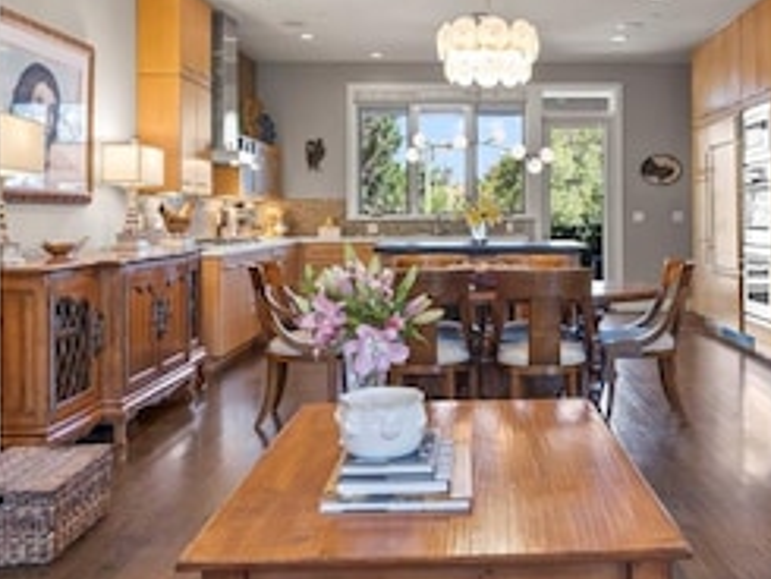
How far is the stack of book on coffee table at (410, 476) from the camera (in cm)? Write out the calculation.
Edges: (324, 490), (473, 488)
True size ≈ 36.1 cm
Size in pixels = √((473 − 324)² + (490 − 488)²) = 149 px
Focal length ≈ 840 px
Distance from the camera = focal length × true size / size in pixels = 840 × 36.1 / 149 = 203.5 cm
